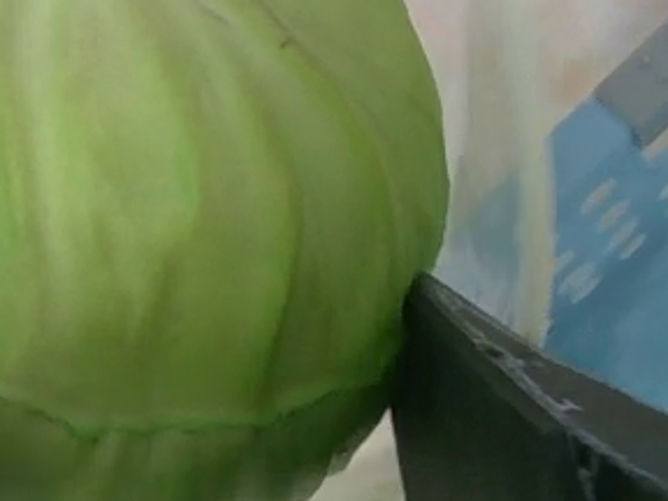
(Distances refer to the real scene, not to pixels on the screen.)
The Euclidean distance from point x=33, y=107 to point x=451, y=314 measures 56 mm.
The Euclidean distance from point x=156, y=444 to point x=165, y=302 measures 17 mm.
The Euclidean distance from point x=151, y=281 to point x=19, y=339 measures 15 mm.
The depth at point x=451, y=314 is 126 mm.
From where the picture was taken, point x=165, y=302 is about 106 mm away.
